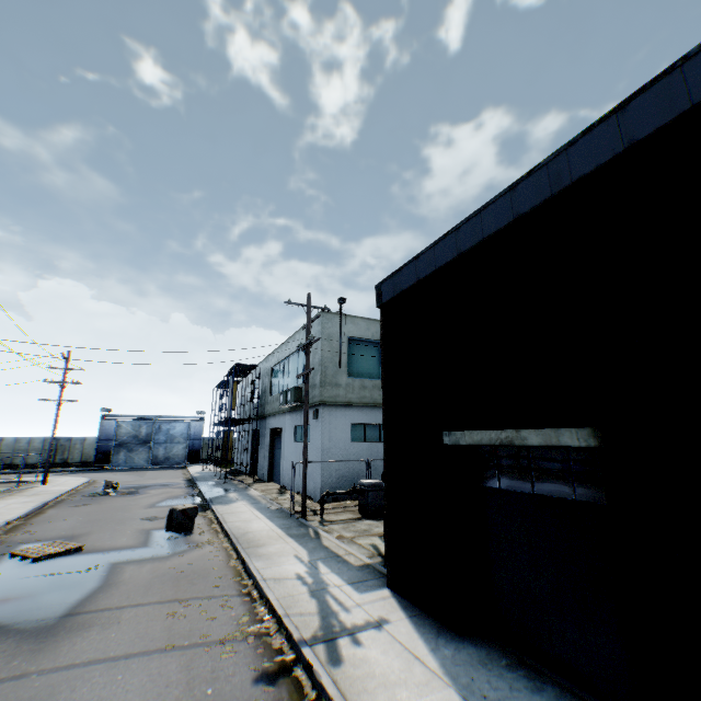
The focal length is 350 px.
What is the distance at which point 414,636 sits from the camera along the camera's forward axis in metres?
5.76

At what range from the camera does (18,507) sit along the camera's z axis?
666 inches

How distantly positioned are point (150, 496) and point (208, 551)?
13174 mm

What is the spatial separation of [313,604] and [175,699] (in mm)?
2778

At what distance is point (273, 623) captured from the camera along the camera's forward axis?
650 cm

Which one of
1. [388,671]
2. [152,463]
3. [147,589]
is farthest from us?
[152,463]

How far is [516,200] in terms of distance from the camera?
3945 millimetres

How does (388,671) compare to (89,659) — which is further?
(89,659)

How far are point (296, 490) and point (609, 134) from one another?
2075cm

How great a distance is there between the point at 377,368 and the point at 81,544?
576 inches

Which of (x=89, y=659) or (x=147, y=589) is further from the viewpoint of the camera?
(x=147, y=589)

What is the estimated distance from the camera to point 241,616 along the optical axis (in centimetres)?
687

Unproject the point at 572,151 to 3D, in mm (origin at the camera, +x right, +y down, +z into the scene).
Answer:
(2158, -1934, 3410)

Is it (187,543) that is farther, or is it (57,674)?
(187,543)

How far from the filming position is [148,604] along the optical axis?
7395 mm

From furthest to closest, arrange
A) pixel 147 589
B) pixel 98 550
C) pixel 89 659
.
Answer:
pixel 98 550, pixel 147 589, pixel 89 659

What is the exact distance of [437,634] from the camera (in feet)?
19.1

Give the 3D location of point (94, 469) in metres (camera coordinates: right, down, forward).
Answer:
(-28.91, 13.44, 39.62)

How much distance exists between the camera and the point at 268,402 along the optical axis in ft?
91.2

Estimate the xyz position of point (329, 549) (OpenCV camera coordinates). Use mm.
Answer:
(-629, 5854, 10320)

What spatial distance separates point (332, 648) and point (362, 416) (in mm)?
13847

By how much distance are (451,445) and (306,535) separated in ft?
25.4

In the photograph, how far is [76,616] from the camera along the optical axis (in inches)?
272
